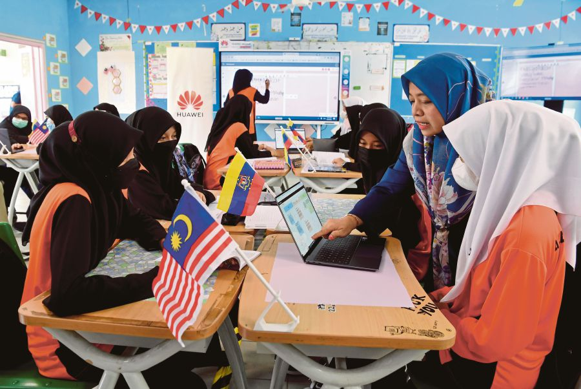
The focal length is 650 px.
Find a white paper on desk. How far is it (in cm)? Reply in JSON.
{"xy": [336, 282], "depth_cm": 177.8}
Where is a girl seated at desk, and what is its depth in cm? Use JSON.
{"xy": [88, 239], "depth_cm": 167.2}
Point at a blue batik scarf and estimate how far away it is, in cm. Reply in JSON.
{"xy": [438, 152], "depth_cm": 201.7}
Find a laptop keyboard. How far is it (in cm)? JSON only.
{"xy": [338, 250], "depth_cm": 202.7}
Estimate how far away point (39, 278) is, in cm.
173.6
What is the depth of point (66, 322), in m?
1.566
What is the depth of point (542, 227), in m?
1.564
